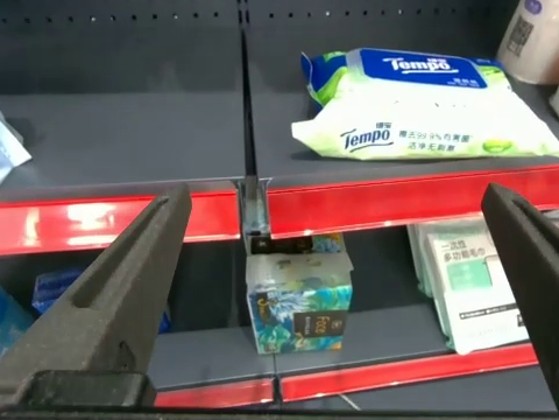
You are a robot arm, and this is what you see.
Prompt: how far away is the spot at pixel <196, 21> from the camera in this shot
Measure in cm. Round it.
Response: 49 centimetres.

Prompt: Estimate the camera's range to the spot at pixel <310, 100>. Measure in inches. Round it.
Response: 15 inches.

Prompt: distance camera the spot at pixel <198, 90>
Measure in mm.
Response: 391 millimetres.

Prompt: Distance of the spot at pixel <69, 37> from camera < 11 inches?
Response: No.

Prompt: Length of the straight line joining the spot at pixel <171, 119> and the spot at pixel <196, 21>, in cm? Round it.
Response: 20 centimetres.

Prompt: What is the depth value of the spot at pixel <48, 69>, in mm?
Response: 420 millimetres.

